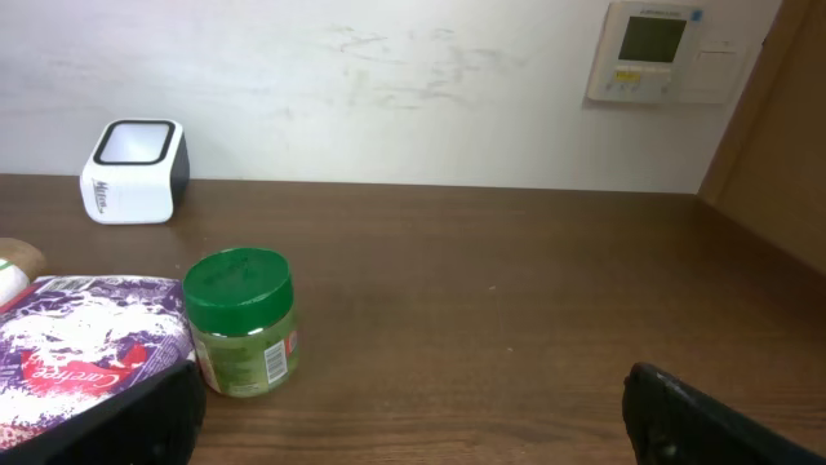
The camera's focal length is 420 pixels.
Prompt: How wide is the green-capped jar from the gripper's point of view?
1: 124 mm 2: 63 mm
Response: 2

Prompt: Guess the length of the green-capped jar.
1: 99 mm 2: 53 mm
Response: 1

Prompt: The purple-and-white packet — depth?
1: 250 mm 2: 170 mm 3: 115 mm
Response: 1

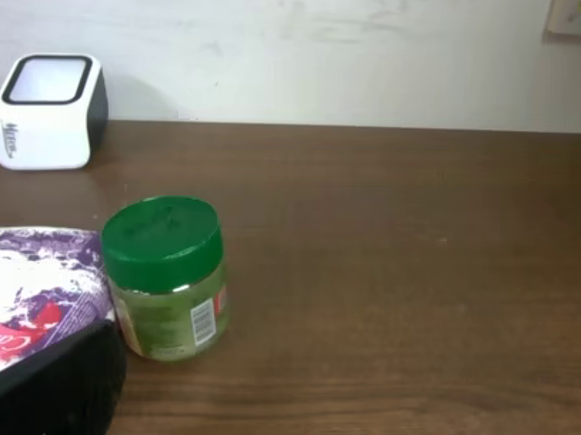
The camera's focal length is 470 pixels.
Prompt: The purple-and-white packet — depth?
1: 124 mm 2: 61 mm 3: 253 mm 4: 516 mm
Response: 3

